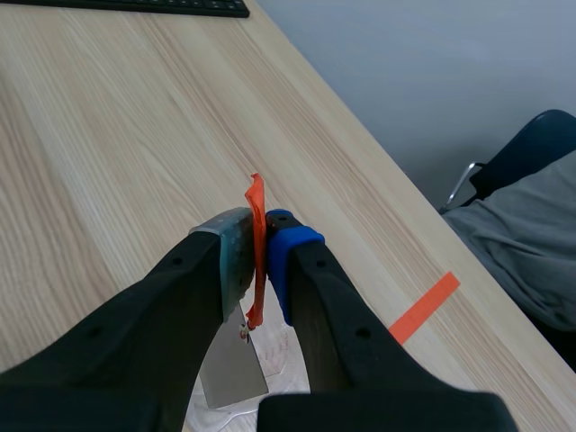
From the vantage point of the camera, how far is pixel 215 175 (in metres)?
0.361

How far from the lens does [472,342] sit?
0.384 m

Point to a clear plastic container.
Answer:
(281, 354)

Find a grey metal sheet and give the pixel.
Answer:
[231, 371]

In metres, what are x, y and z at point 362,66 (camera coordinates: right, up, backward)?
(0.146, 0.314, -0.743)

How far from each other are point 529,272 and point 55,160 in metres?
0.727

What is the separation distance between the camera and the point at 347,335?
66 mm

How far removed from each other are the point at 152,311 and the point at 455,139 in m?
0.942

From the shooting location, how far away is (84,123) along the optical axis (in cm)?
32.9

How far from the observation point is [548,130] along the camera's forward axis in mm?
717

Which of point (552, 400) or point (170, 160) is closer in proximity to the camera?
point (170, 160)

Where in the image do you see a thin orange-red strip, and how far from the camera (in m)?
[256,211], 0.119 m

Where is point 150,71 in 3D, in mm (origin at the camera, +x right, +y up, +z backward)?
(-163, 164, -401)

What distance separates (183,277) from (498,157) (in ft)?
2.781

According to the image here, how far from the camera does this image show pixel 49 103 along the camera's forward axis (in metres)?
0.324

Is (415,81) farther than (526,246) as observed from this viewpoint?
Yes

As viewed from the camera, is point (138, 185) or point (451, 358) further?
point (451, 358)

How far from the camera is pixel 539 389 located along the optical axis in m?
0.386

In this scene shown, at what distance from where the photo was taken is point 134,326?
0.065 m

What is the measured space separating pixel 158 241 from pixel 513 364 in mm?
401
